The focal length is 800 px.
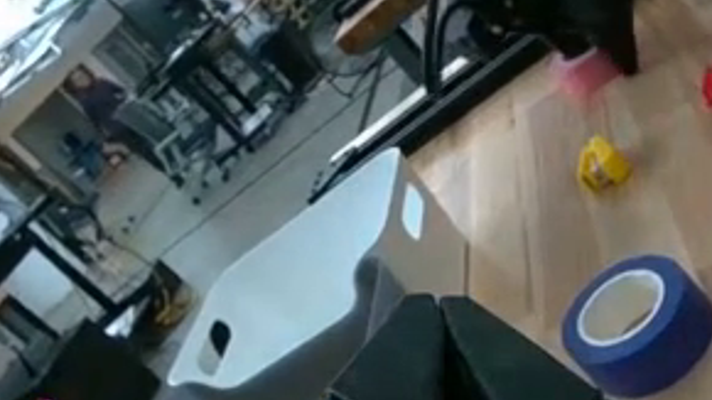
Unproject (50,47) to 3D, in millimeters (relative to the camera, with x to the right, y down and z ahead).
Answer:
(-1918, -956, 5012)

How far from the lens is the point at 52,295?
14.626 ft

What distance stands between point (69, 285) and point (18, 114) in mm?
1158

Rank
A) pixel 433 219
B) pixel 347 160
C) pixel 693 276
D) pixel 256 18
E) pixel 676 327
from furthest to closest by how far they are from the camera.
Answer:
pixel 256 18 → pixel 347 160 → pixel 433 219 → pixel 693 276 → pixel 676 327

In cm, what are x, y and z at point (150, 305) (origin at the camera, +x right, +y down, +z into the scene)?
(-117.5, 60.6, 457.3)

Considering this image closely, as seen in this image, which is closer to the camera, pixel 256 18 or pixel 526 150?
pixel 526 150

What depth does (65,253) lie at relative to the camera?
4652mm

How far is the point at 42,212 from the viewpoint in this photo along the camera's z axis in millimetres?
4696

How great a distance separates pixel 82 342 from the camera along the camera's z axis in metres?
3.763

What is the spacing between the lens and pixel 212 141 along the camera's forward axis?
17.085ft

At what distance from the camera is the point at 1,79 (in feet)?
16.029

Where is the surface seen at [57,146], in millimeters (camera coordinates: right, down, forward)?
(-1851, -336, 4956)

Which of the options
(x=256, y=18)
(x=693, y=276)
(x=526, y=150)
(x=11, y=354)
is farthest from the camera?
(x=256, y=18)

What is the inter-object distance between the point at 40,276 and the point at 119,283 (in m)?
0.463

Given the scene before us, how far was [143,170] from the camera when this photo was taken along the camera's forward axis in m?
5.114

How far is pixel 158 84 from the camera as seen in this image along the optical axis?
203.34 inches

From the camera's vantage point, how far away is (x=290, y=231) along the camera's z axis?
1.998 feet

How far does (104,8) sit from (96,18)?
7.9 cm

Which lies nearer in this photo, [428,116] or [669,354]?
[669,354]

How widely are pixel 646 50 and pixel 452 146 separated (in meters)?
0.210

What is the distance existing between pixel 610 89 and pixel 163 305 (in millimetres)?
4282

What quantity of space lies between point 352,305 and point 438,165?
0.987 feet

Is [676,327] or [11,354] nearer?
[676,327]
